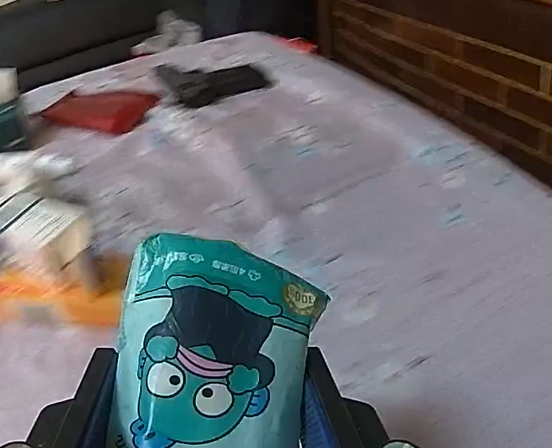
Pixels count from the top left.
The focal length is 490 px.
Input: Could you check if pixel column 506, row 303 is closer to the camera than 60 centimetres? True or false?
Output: true
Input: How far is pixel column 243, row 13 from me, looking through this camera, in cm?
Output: 130.2 centimetres
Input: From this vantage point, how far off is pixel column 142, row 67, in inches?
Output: 27.7 inches
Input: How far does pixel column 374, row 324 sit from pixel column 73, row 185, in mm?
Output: 295 millimetres
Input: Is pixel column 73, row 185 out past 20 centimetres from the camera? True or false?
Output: true
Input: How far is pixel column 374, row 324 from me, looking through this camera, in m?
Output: 0.253 metres
